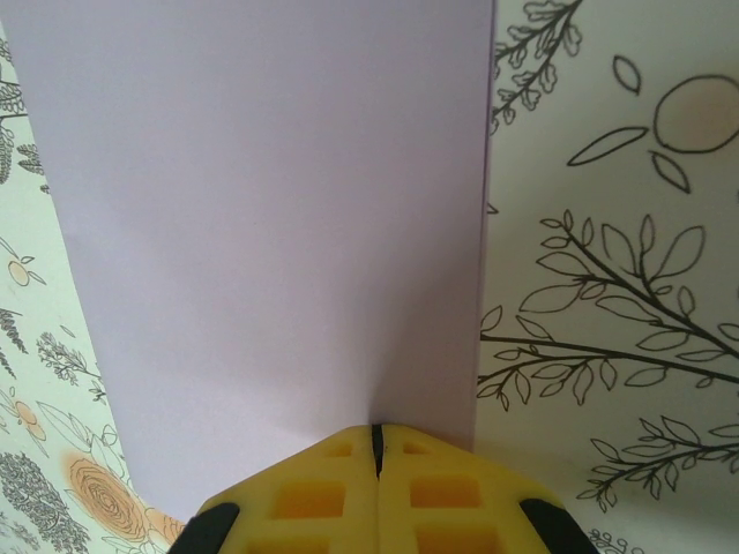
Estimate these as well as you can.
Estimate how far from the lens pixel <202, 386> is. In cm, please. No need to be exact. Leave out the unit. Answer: 11
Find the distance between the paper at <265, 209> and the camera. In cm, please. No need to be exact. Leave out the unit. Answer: 8
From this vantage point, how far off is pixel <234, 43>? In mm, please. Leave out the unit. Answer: 73
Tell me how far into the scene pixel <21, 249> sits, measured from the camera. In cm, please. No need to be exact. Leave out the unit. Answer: 12
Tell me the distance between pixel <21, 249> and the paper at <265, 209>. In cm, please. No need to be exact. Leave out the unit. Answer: 9
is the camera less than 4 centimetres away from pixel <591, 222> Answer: no
